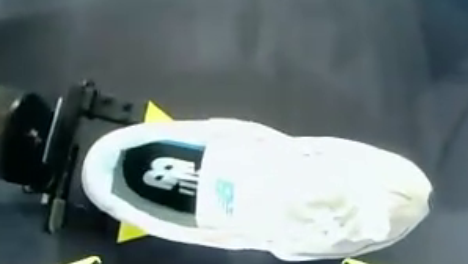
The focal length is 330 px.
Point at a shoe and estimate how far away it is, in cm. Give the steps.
Pixel: (215, 183)
Endpoints: (245, 248), (265, 127)
Size in pixels = sqrt((265 - 245)**2 + (248 - 127)**2) = 123 px
Actual size ~ 8.5 cm
Distance from the camera = focal length * actual size / size in pixels = 330 * 8.5 / 123 = 22.8 cm
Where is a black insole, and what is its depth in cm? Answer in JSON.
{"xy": [162, 167], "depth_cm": 26.7}
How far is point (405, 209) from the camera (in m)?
0.236
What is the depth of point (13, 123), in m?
0.189
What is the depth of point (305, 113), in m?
0.316
